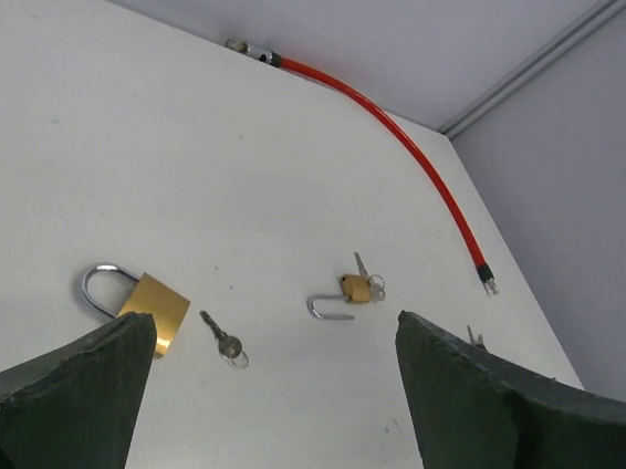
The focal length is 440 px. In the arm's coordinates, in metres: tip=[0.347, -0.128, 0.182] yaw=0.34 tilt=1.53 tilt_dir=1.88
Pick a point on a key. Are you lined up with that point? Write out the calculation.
Key: at (231, 351)
Spot straight below the gripper: (119, 434)
Gap right in the image ≈ 0.070 m
Gap up in the image ≈ 0.075 m
Image right, in the arm's axes = (cos(yaw), sin(yaw)) = (cos(0.34), sin(0.34)) = (0.943, 0.333)
Image up, in the arm's axes = (-sin(yaw), cos(yaw)) = (-0.333, 0.943)
Move = gap right * image right + gap up * image up = 0.070 * (0.943, 0.333) + 0.075 * (-0.333, 0.943) = (0.041, 0.094) m
Target = tip + move = (0.347, -0.128) + (0.041, 0.094) = (0.388, -0.034) m
Distance to move = sqrt(0.041^2 + 0.094^2) = 0.103 m
Lined up (within 0.02 m)? 0.103 >= 0.02, so no
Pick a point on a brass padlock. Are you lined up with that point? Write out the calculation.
Brass padlock: at (153, 298)
Spot straight below the gripper: (119, 434)
Gap right in the image ≈ -0.003 m
Gap up in the image ≈ 0.086 m
Image right, in the arm's axes = (cos(yaw), sin(yaw)) = (cos(0.34), sin(0.34)) = (0.943, 0.333)
Image up, in the arm's axes = (-sin(yaw), cos(yaw)) = (-0.333, 0.943)
Move = gap right * image right + gap up * image up = -0.003 * (0.943, 0.333) + 0.086 * (-0.333, 0.943) = (-0.031, 0.080) m
Target = tip + move = (0.347, -0.128) + (-0.031, 0.080) = (0.316, -0.048) m
Distance to move = sqrt((-0.031)^2 + 0.080^2) = 0.086 m
Lined up (within 0.02 m)? 0.086 >= 0.02, so no
